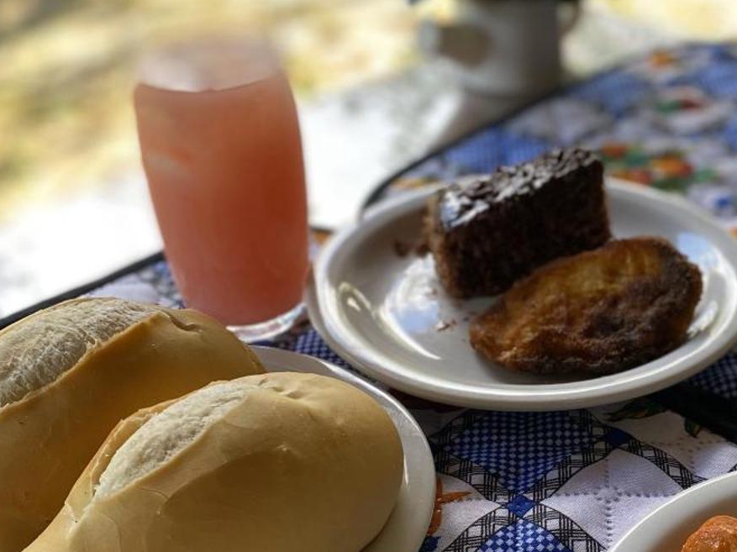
Query: Give me the depth of the bread roll seen at (x=213, y=517).
(A) 499 millimeters
(B) 887 millimeters
Result: (A)
Query: For this image, is the glass of pink juice seen at (x=228, y=177) less than 1000 millimeters away from the camera?
(A) Yes
(B) No
Result: (A)
Query: How far back from the lens is the white round plate seen at (x=436, y=325)?
(A) 686 millimeters
(B) 349 millimeters
Result: (A)
Query: Where along the depth axis is point (x=360, y=161), counting from the camera?
(A) 915 millimeters
(B) 422 millimeters
Result: (A)
Query: Between point (x=54, y=460) and point (x=152, y=116), which is nearer the lens?
(A) point (x=54, y=460)
(B) point (x=152, y=116)
Result: (A)
Query: What is the depth value of the fried plantain slice seen at (x=592, y=310)?
(A) 945 millimeters
(B) 1358 millimeters
(C) 658 millimeters
Result: (C)
